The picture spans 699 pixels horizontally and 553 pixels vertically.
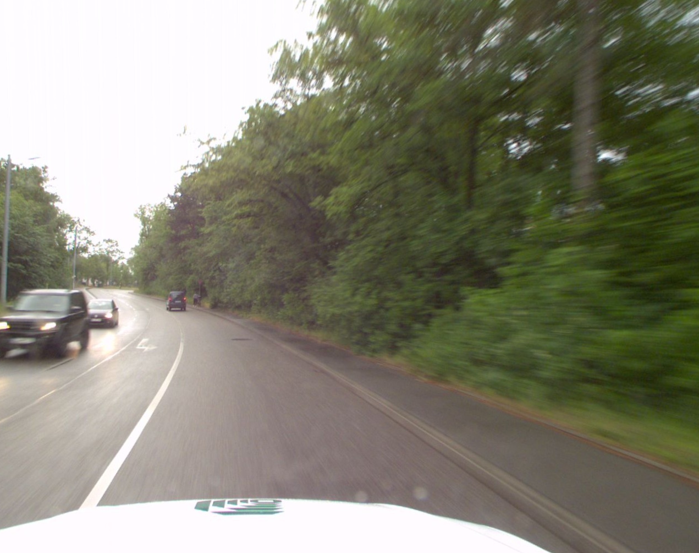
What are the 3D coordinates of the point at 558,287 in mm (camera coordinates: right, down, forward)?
(2463, 153, 7402)

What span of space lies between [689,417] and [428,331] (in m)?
5.99

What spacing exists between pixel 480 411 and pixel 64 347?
1146cm

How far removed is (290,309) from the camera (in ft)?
73.4

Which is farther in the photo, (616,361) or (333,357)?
(333,357)

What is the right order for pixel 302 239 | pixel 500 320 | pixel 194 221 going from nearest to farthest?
pixel 500 320, pixel 302 239, pixel 194 221

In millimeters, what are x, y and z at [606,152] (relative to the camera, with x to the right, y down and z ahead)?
(3813, -1884, 9543)

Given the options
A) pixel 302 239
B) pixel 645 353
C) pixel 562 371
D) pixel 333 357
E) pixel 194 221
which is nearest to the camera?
pixel 645 353

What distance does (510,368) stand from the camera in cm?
866

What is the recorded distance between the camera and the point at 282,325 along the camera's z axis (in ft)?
81.8

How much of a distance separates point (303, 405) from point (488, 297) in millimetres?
3957

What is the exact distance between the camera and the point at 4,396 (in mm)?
7512

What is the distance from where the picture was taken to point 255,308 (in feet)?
107

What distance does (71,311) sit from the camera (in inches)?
568

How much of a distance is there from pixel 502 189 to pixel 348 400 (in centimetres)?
517

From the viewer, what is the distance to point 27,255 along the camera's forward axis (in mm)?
33216

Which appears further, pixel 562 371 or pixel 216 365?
pixel 216 365

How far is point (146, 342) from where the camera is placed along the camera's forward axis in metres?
18.2

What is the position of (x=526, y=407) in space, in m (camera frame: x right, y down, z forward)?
(2.03, 1.58, 7.09)

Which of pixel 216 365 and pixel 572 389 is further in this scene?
pixel 216 365

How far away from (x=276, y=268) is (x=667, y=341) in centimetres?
2291

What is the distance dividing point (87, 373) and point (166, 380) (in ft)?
7.26

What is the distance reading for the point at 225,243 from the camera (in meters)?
46.4
